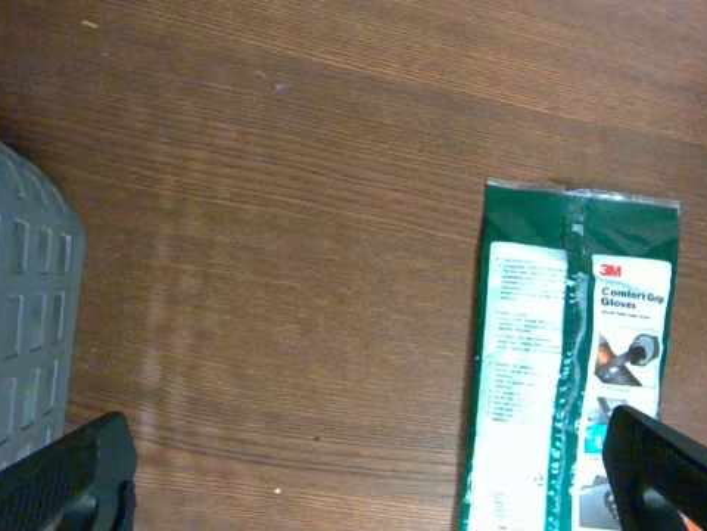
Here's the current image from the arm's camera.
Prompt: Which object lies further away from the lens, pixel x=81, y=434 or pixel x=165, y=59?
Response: It's pixel x=165, y=59.

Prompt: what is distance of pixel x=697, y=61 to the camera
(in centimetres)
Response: It's 34.3 cm away.

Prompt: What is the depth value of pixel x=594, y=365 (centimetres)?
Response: It's about 31.1 cm away.

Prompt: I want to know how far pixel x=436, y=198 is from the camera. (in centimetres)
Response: It's about 32.7 cm away.

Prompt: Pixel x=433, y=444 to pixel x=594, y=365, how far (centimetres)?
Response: Just about 12.0 cm.

